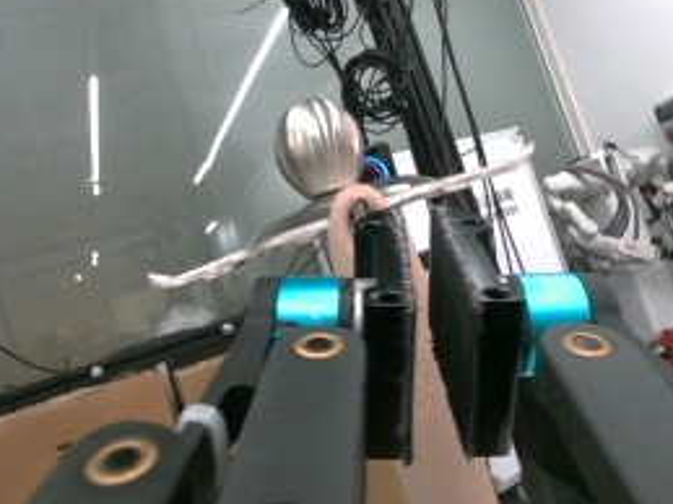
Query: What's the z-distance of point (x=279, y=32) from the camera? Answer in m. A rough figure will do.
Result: 3.2m.
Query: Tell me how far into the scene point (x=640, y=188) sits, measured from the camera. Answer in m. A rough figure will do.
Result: 2.8m.
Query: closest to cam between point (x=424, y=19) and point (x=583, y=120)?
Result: Point (x=424, y=19).
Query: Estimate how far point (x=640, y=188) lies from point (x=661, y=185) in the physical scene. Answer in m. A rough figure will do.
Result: 0.1m.
